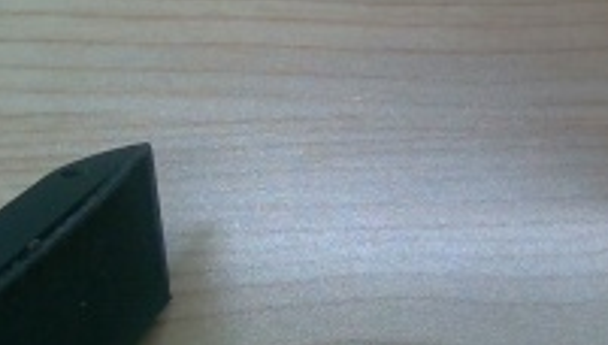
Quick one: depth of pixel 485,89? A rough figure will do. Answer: Depth: 11 cm.
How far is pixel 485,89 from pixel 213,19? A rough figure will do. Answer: Around 5 cm.
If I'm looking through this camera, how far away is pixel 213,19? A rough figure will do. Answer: Approximately 12 cm.
